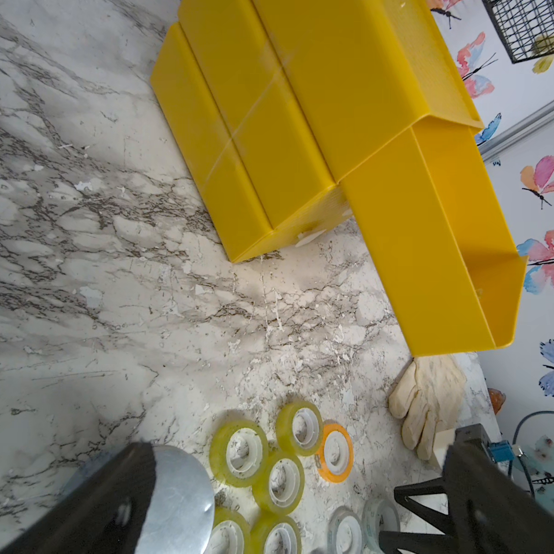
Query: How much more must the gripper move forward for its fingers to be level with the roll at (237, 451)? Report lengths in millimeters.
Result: 113 mm
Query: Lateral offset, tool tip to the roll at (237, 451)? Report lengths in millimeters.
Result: Left: 52 mm
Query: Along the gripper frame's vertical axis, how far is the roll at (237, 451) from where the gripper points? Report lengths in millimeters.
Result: Down: 151 mm
